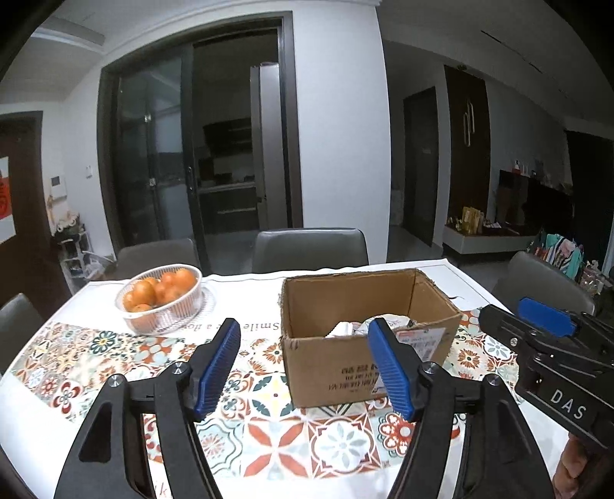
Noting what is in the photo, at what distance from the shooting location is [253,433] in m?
0.261

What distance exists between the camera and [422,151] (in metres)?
2.616

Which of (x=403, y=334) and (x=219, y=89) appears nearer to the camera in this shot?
(x=403, y=334)

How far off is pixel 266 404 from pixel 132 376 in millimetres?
275

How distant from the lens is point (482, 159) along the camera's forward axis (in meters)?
1.961

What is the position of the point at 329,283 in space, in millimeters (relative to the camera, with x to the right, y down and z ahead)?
(39, 35, 372)

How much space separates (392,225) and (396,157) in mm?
1082

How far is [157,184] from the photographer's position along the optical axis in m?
1.411

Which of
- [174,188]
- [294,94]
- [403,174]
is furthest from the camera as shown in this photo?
[403,174]

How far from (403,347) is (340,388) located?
225 mm

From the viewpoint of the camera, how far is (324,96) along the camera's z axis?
115.9 centimetres

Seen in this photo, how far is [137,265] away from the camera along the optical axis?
2.280 feet

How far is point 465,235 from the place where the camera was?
1948mm

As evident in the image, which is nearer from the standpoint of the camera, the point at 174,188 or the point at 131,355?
the point at 131,355

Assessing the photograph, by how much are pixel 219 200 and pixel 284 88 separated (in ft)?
7.679

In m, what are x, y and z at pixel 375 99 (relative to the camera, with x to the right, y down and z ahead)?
(0.440, -1.001, 1.167)

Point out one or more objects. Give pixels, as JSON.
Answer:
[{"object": "open cardboard box", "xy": [368, 356]}]

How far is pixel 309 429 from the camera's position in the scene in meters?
0.267
